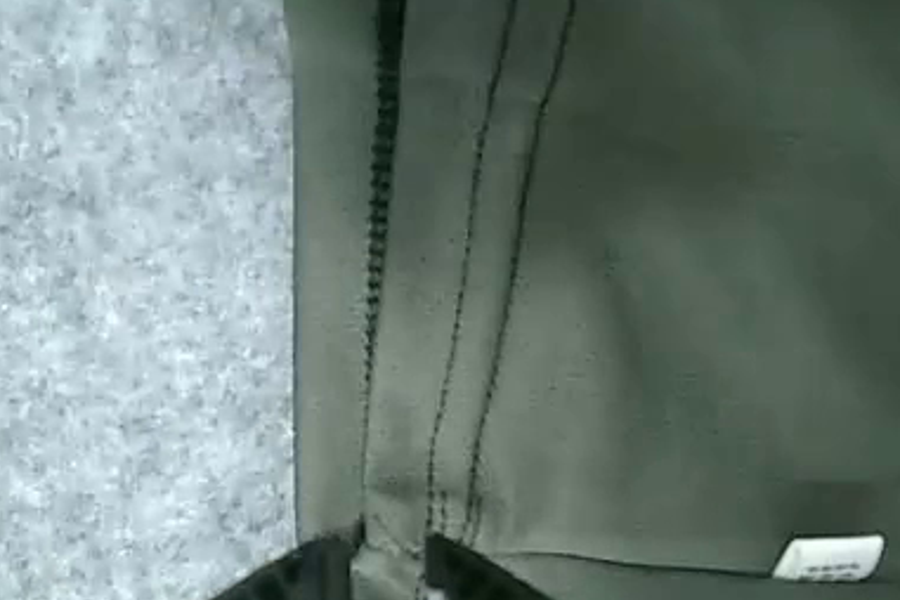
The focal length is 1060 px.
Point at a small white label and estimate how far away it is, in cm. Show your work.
Position in the image: (832, 556)
Endpoints: (783, 557), (879, 557)
Size in the image = 879 − 783 = 96 px
True size ≈ 1.7 cm
Depth = focal length × true size ÷ size in the image = 1060 × 1.7 ÷ 96 = 18.8 cm
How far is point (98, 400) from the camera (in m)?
0.173
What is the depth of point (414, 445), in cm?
17.0
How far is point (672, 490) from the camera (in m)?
0.179
